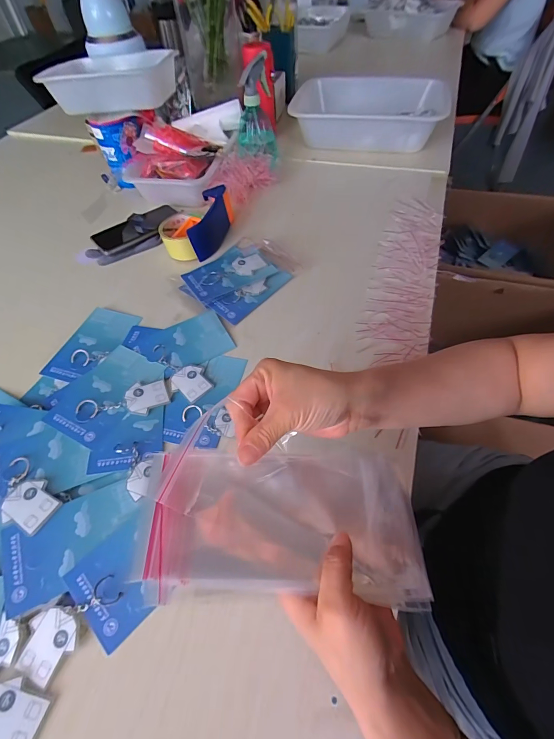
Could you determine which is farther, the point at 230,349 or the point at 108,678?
the point at 230,349

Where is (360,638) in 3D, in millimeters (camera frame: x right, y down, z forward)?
(51, 163, 206)

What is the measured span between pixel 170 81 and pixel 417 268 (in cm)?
68.3

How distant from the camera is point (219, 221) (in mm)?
601

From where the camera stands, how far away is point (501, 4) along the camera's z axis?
4.613 ft

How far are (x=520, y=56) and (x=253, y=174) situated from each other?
1.73m

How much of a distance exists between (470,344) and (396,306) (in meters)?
0.16

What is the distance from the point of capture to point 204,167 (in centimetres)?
66.4

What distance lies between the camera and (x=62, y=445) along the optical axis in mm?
386

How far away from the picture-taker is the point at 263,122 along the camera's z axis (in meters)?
0.72

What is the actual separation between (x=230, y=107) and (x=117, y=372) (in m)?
0.62

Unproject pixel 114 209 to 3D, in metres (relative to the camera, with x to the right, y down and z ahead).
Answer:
(-0.331, -0.327, 0.692)

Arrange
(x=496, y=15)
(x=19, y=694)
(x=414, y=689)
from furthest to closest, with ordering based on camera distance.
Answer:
(x=496, y=15), (x=19, y=694), (x=414, y=689)

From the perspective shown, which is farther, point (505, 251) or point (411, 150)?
point (505, 251)

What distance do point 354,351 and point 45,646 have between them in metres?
0.43

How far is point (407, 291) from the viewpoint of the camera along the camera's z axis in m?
0.52

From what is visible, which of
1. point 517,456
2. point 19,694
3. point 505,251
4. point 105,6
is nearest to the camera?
point 19,694

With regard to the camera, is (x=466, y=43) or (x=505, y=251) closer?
(x=505, y=251)

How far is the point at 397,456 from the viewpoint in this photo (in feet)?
1.22

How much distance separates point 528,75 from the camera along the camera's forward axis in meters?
1.47

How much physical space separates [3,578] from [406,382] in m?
0.41

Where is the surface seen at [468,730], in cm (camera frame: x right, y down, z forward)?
(22.6, 42.7, 39.9)

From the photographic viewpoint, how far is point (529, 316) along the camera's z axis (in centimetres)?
110.7
